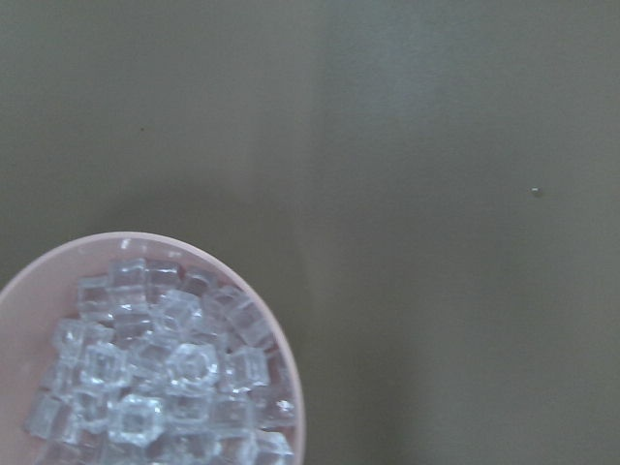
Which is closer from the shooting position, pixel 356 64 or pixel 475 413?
pixel 475 413

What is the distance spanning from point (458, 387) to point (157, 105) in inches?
12.36

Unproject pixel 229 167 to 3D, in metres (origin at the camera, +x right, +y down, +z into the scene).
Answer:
(-0.064, -0.050, 0.349)

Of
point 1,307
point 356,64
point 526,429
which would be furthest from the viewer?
point 356,64

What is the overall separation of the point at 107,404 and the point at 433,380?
21.3 cm

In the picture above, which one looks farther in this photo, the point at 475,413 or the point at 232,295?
the point at 475,413

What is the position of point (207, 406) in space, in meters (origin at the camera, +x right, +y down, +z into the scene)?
(-0.062, 0.105, 0.269)

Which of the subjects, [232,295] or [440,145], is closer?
[232,295]

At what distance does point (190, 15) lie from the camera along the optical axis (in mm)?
367

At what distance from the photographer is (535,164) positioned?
0.315 m

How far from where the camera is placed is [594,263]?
30.3 centimetres

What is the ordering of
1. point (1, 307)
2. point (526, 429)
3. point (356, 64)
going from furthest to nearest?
point (356, 64) → point (526, 429) → point (1, 307)

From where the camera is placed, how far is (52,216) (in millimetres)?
368

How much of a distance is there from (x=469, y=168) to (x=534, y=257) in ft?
0.250

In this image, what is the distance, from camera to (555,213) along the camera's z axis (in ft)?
1.017

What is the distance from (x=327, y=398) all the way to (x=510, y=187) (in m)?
0.198

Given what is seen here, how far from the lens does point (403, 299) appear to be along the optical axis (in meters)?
0.320

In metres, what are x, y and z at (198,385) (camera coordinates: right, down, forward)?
(-0.068, 0.093, 0.271)

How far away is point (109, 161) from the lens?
365 millimetres

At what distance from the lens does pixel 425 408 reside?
0.311 m

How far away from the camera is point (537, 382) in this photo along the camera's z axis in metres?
0.302

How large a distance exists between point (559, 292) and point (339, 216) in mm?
159

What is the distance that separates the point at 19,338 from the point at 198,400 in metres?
0.122
